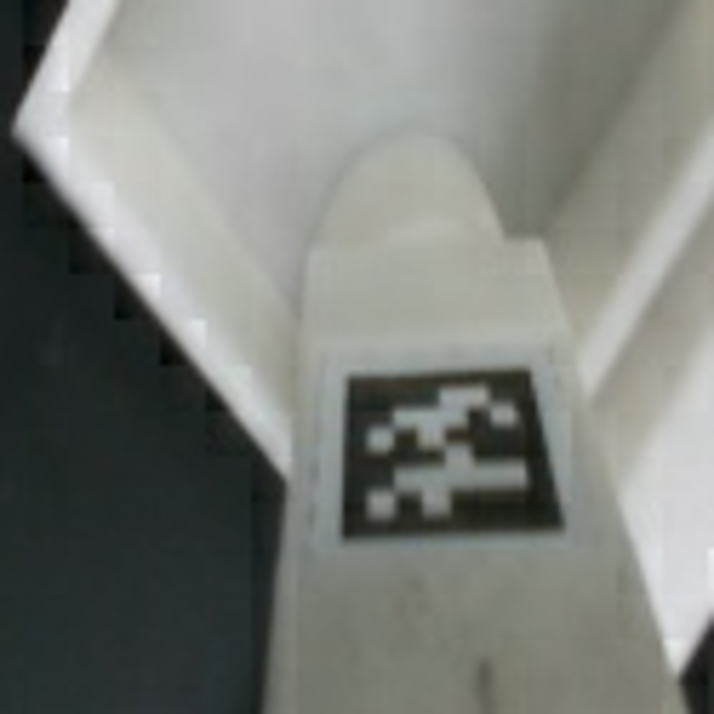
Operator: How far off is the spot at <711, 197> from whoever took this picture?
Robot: 14 centimeters
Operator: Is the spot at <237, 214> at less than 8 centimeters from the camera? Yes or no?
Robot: no
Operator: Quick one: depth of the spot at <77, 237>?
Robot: 14 centimeters
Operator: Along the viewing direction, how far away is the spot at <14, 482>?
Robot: 15 centimeters
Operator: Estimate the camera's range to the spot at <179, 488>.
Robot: 15 centimeters
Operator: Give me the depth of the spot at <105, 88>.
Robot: 14 centimeters
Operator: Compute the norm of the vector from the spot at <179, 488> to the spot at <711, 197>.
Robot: 9 centimeters
